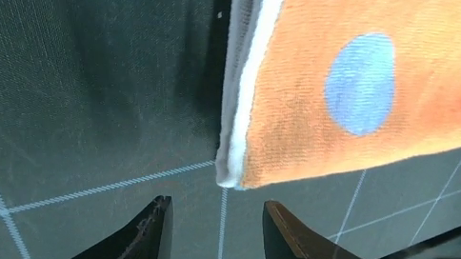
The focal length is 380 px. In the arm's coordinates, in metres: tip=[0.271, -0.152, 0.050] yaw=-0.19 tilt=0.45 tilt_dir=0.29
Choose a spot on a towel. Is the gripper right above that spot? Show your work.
Towel: at (378, 50)
Going straight down, the gripper lands at: (184, 150)
Error right in the picture: about 0.080 m
Error up in the picture: about 0.046 m
Picture right, in the arm's axes = (cos(yaw), sin(yaw)) = (cos(-0.19), sin(-0.19)) = (0.982, -0.189)
Picture up, in the arm's axes = (-sin(yaw), cos(yaw)) = (0.189, 0.982)
Move = error right * picture right + error up * picture up = 0.080 * (0.982, -0.189) + 0.046 * (0.189, 0.982) = (0.087, 0.030) m
New position = tip + move = (0.271, -0.152) + (0.087, 0.030) = (0.358, -0.122) m
Distance to move = sqrt(0.087^2 + 0.030^2) = 0.092 m
Lined up (within 0.02 m)? 0.092 >= 0.02, so no
